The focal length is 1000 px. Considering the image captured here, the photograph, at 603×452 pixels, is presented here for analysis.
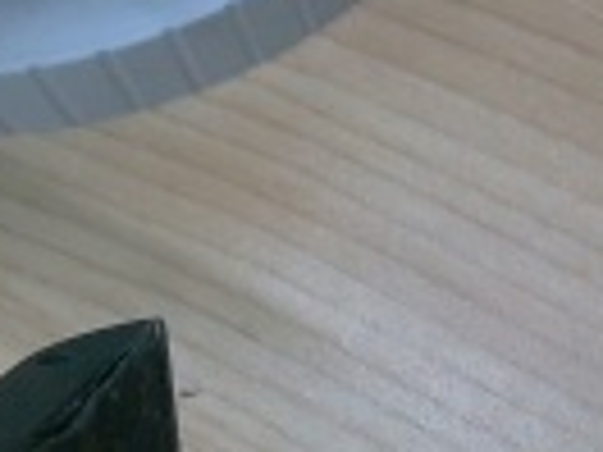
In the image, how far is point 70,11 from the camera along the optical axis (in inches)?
6.49

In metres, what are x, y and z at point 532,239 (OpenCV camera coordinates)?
(0.035, 0.002, 0.147)

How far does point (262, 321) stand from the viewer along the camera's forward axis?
15.0cm

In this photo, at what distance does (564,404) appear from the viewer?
0.14 meters

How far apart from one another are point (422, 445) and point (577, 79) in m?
0.06

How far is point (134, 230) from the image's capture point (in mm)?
162

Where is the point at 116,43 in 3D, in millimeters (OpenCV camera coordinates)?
(-26, -27, 160)

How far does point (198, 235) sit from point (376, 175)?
0.03m

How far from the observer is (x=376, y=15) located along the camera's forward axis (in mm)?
170

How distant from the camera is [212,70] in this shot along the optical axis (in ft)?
0.55

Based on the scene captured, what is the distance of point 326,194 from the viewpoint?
158 mm

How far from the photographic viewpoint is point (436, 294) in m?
0.15

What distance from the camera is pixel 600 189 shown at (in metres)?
0.15

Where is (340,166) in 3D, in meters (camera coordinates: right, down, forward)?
(0.007, -0.009, 0.159)
